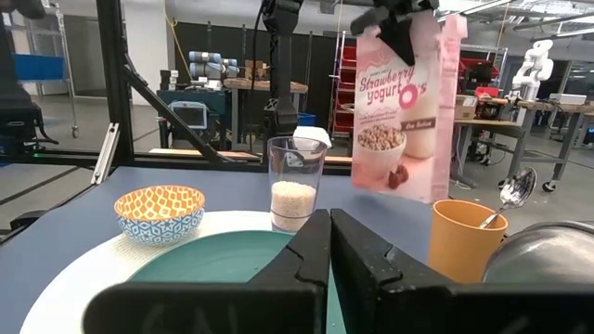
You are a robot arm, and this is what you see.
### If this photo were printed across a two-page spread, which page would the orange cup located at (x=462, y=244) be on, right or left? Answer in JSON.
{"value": "right"}

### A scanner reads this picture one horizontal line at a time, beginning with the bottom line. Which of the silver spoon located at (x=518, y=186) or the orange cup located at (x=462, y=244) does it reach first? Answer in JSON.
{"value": "the orange cup"}

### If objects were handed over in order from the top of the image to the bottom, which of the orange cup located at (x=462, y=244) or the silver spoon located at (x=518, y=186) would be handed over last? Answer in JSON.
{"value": "the orange cup"}

